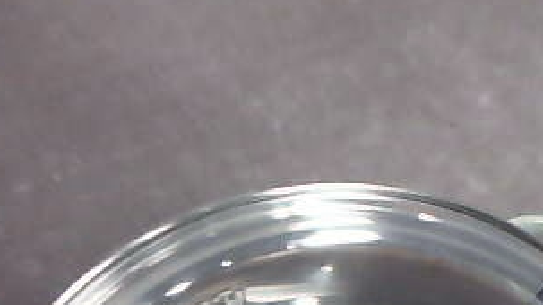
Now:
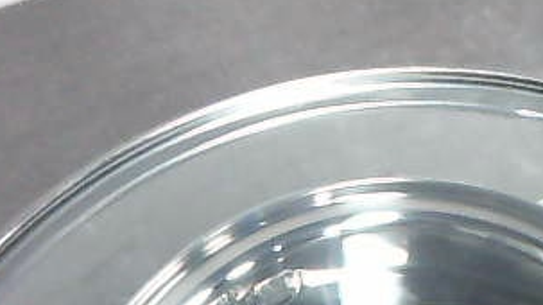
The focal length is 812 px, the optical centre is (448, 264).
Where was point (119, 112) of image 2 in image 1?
[38, 113]
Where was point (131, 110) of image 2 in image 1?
[52, 111]
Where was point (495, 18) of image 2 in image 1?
[439, 37]
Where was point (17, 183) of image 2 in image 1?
out of view
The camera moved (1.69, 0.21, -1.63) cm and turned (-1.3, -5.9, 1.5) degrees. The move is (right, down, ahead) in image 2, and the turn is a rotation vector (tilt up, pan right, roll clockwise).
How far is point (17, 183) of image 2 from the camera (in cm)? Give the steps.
Match in image 1: out of view, so can't triangulate
Estimated depth ≈ 51.6 cm
